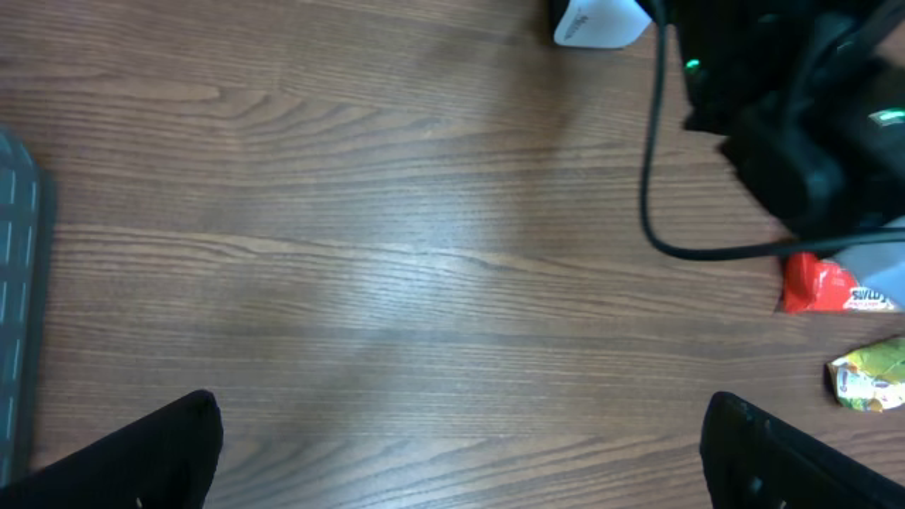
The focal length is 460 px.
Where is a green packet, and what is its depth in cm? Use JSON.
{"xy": [866, 372], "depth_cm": 47.0}
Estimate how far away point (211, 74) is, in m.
0.38
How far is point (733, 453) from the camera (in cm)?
7.8
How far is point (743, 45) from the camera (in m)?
0.22
